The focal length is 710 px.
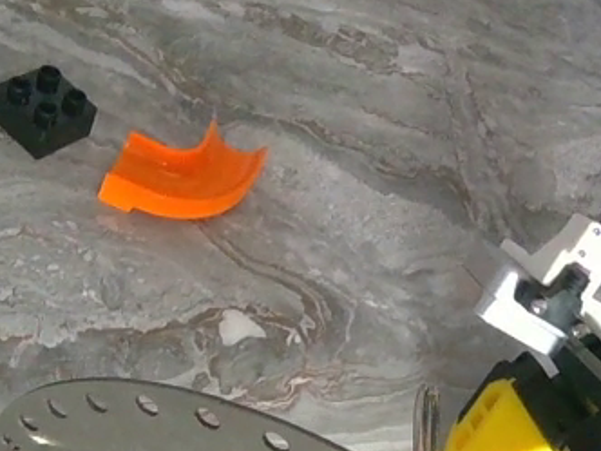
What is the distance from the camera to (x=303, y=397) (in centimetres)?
32.4

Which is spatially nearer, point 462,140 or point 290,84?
point 290,84

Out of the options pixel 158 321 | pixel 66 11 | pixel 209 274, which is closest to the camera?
pixel 158 321

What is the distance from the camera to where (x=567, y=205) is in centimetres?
50.7

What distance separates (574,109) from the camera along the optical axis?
1.960 feet

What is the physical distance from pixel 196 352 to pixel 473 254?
19.2 centimetres

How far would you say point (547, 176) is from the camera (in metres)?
0.519

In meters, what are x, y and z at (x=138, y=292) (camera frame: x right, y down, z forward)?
(-0.070, 0.030, 0.323)

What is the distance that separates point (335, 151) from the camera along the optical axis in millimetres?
432

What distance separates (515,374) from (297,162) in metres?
0.176

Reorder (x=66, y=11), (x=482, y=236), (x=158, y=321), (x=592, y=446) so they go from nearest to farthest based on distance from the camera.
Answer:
(x=592, y=446)
(x=158, y=321)
(x=66, y=11)
(x=482, y=236)

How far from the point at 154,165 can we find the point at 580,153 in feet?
1.189

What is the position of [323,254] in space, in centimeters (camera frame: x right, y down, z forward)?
(1.3, 1.6, 38.0)

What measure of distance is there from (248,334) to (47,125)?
0.128 metres

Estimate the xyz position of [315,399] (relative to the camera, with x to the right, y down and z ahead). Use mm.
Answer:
(7, 80, 326)

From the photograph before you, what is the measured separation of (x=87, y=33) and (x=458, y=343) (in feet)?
0.858

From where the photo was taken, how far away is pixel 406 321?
375 mm

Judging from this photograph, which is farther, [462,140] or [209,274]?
[462,140]

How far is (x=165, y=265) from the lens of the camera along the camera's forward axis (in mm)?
337

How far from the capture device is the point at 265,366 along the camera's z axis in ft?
1.069

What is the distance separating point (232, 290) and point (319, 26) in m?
0.237

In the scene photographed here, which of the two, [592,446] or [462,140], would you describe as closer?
[592,446]

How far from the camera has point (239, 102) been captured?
42.3cm
